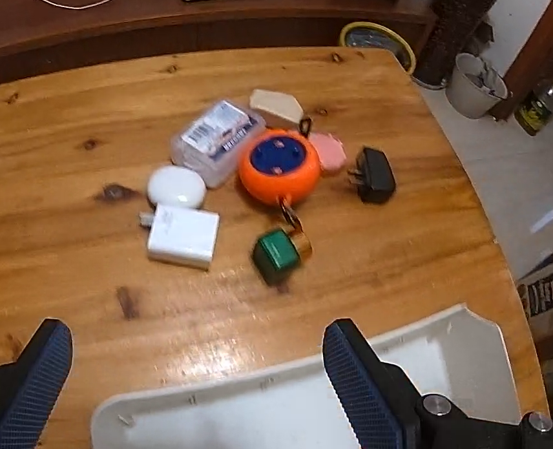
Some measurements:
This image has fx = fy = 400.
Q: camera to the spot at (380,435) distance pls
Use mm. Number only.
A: 78
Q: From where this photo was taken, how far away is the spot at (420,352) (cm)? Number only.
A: 35.2
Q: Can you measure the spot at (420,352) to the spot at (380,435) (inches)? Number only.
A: 12.1
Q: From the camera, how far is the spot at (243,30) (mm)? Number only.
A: 1079
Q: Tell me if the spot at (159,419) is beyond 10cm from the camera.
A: Yes
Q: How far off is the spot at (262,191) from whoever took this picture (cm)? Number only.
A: 35.7
